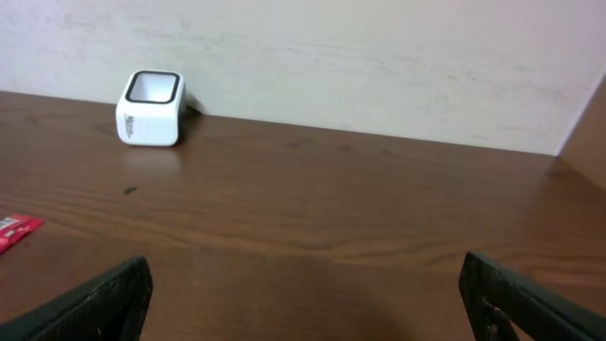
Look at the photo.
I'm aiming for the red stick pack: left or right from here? I'd say left.
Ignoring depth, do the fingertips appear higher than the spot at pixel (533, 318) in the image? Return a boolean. True.
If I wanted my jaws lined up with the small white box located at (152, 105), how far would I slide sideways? Should be 22.2 centimeters to the left.
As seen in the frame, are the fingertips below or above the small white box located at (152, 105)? In the frame, the fingertips are below the small white box located at (152, 105).
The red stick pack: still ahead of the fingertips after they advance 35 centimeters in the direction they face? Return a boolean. False
